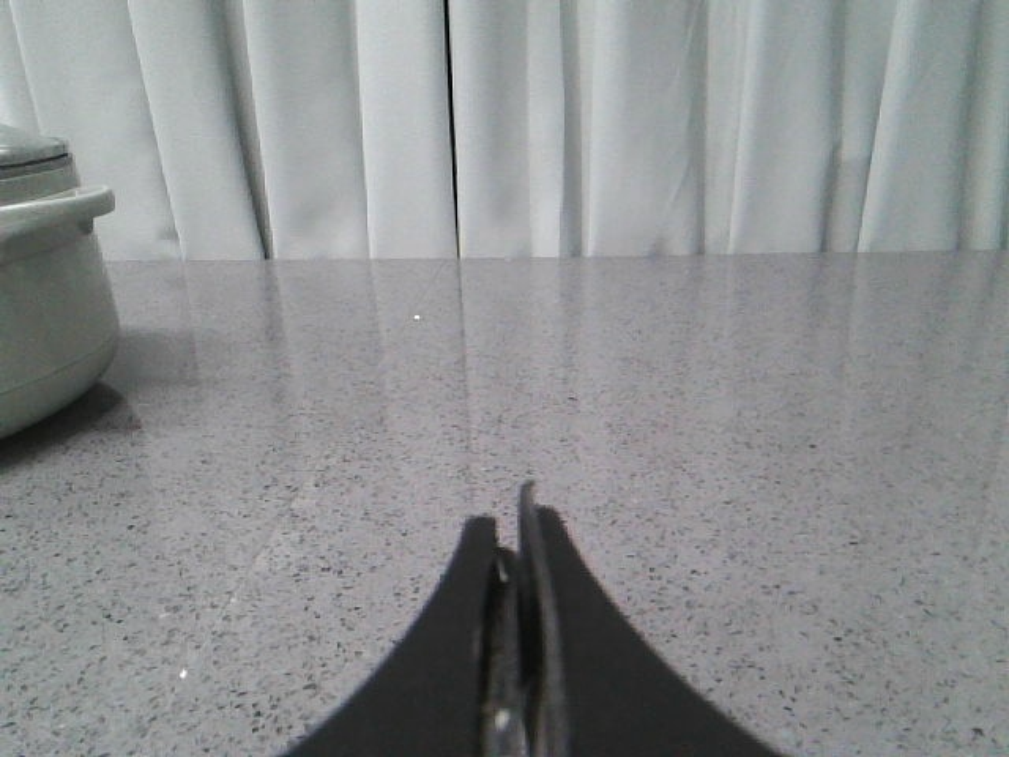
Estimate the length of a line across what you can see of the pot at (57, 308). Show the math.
Actual size ~ 14.2 cm
Opposite edges: (59, 139), (59, 407)
Size in the image = 407 - 139 = 268 px
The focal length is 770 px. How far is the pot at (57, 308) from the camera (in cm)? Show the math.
Distance from the camera = focal length * actual size / size in the image = 770 * 14.2 / 268 = 40.8 cm
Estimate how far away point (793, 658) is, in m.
0.243
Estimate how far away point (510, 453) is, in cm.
38.0
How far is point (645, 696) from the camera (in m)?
0.069
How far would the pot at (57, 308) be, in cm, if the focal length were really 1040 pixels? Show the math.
Distance from the camera = focal length * actual size / size in the image = 1040 * 14.2 / 268 = 55.1 cm
